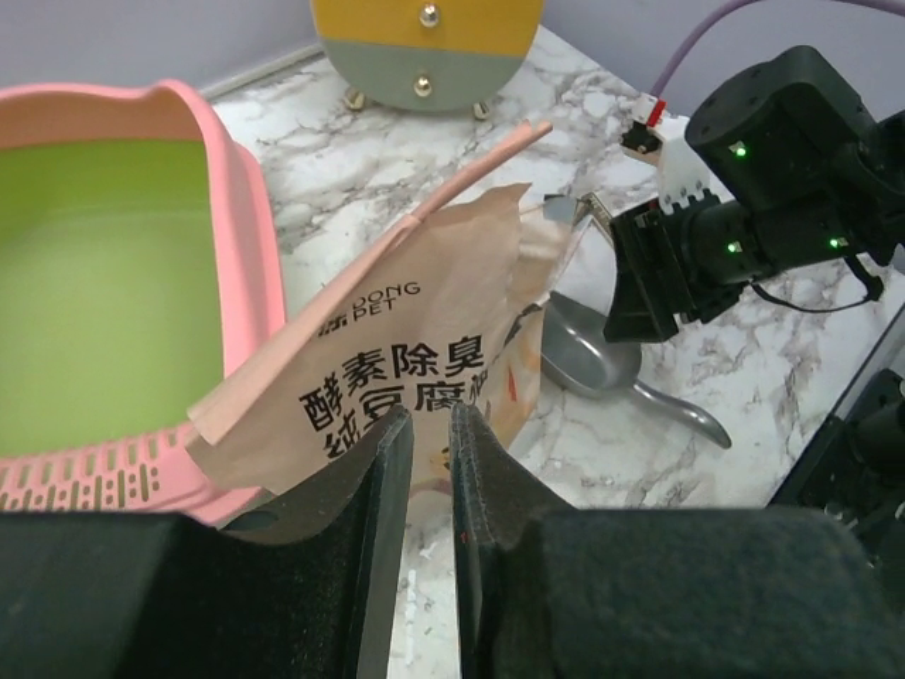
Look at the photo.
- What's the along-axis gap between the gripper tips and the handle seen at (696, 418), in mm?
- 190 millimetres
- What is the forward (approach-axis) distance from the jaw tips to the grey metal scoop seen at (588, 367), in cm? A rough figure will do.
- 24 centimetres
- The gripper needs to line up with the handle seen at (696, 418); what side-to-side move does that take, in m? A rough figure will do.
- right: 0.23 metres
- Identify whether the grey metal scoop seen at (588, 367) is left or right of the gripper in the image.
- right
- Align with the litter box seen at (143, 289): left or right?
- left
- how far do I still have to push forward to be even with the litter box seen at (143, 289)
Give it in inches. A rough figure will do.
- 11 inches
